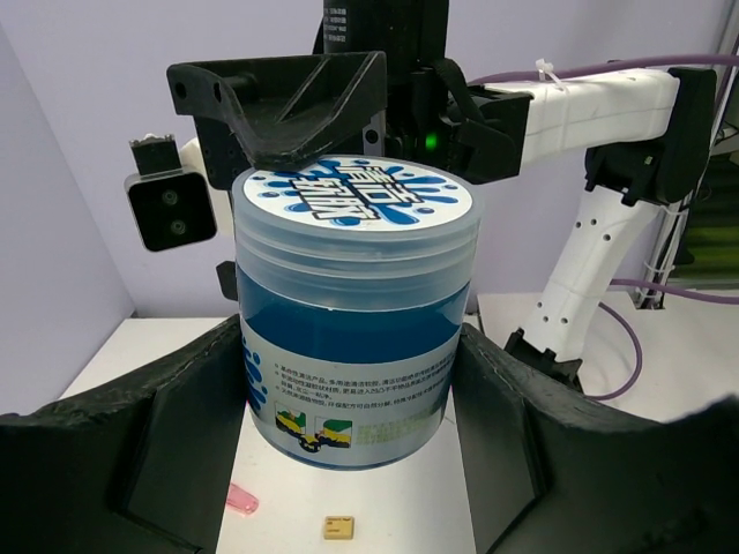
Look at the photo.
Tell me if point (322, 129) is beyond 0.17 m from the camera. No.
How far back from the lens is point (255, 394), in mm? 126
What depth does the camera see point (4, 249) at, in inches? 26.1
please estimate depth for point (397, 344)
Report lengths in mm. 107
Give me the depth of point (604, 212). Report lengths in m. 0.463
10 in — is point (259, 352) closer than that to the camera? Yes.
